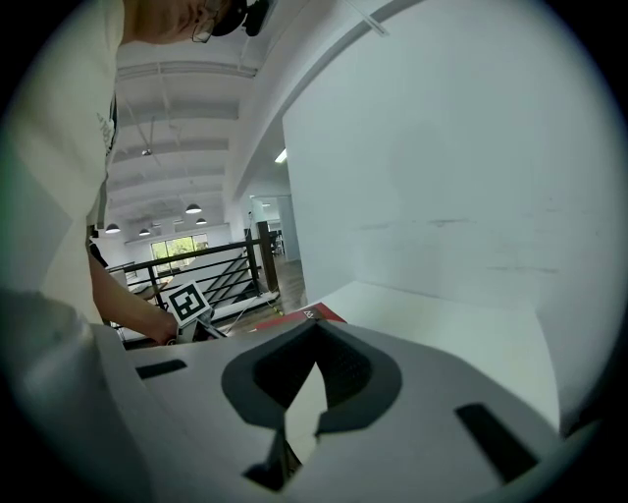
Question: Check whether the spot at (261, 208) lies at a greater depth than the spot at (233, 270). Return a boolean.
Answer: true

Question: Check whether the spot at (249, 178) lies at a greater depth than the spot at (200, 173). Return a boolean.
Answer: false

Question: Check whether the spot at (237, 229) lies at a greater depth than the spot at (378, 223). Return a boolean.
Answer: true

